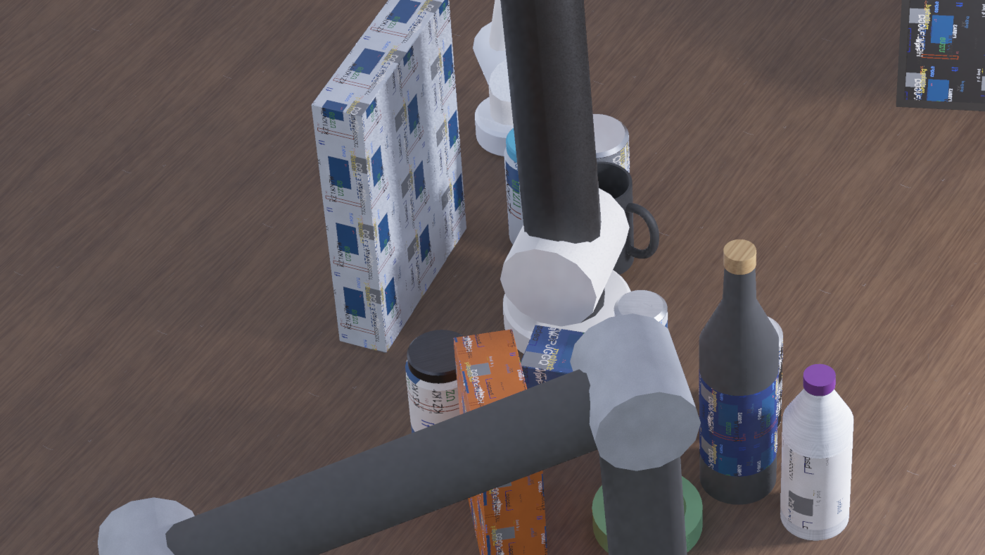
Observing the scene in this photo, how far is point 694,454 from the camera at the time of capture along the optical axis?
9.403ft

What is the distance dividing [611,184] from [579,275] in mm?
204

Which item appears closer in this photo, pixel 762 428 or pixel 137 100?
pixel 762 428

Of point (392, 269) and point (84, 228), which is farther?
point (84, 228)

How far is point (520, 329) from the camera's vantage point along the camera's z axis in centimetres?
296.5

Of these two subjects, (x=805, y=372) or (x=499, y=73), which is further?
(x=499, y=73)

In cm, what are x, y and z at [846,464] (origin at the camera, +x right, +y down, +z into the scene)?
(33.7, 17.8, 272.0)

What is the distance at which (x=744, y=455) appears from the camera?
9.074 feet

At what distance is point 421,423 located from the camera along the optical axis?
9.309 ft

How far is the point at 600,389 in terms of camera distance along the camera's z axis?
2028 mm

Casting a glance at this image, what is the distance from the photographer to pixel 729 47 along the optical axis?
335.4 cm

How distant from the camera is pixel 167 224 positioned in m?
3.17

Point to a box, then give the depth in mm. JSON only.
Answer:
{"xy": [390, 169], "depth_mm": 2888}

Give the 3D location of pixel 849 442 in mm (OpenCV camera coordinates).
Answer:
(338, 156, 2705)

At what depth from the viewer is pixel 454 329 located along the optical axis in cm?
302.0

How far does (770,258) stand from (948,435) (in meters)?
0.32

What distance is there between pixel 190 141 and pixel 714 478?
816 millimetres

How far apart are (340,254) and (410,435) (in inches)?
33.89
